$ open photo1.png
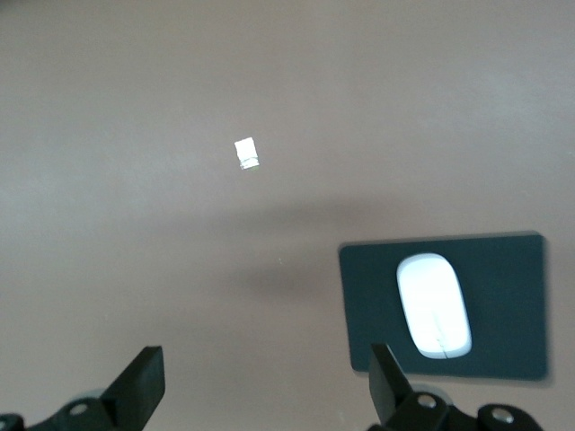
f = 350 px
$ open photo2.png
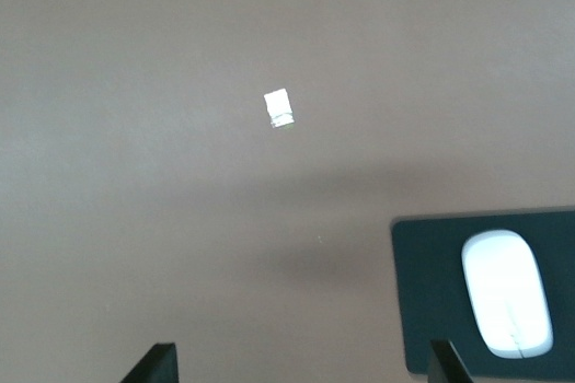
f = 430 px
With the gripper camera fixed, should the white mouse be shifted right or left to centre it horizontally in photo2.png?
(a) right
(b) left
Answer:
b
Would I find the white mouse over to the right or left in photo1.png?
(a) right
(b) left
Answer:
a
